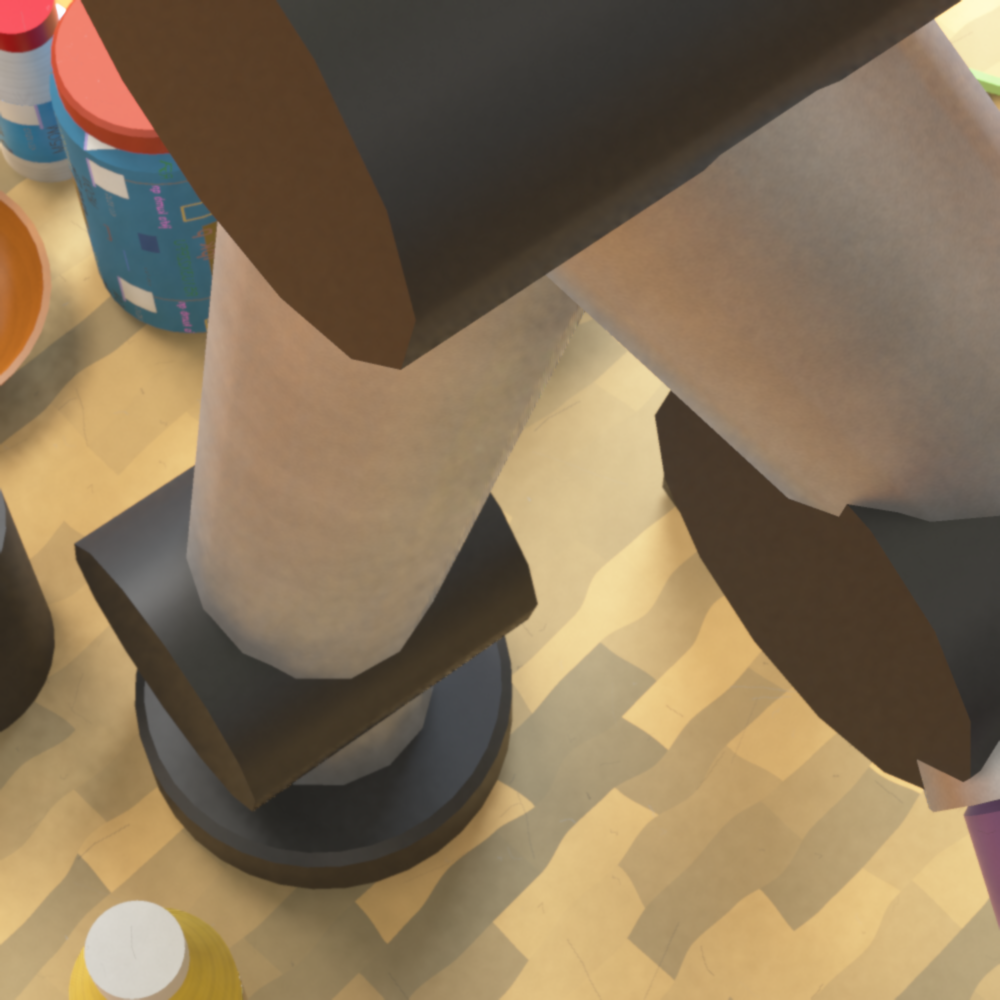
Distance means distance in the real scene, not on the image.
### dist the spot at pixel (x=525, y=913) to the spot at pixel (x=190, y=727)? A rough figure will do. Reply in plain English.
I get 16 centimetres.

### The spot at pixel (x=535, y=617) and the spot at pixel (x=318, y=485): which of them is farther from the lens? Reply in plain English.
The spot at pixel (x=535, y=617).

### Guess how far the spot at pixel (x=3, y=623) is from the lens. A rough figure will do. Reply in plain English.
Estimated at 94 centimetres.

